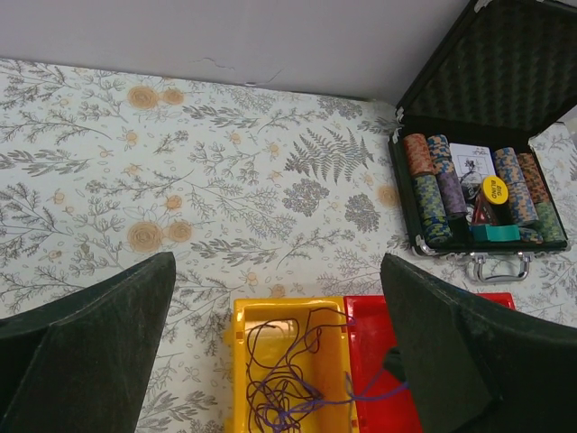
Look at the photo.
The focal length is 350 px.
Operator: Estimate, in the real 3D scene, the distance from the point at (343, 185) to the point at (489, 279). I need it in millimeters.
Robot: I'd say 269 millimetres.
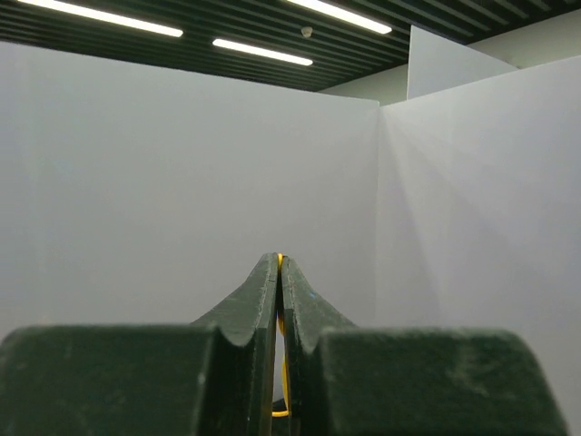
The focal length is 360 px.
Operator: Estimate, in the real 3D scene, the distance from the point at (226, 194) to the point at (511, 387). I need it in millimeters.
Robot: I'd say 746 millimetres.
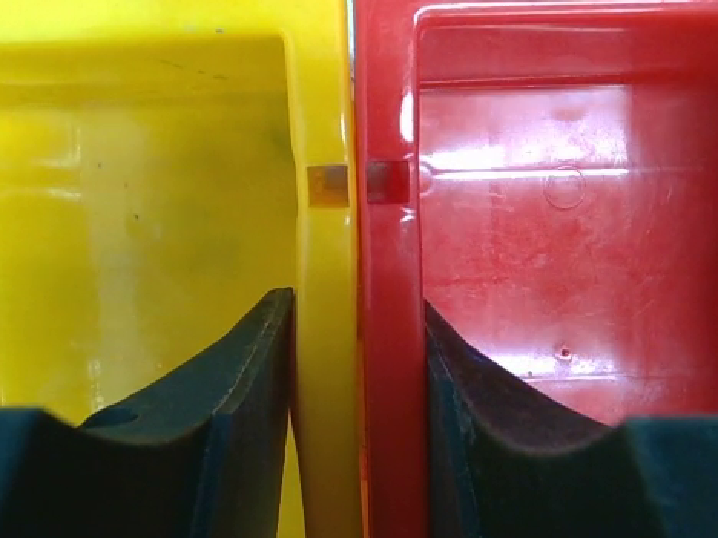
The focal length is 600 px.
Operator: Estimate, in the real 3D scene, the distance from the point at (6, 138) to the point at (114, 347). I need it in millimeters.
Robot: I'd say 65 millimetres.
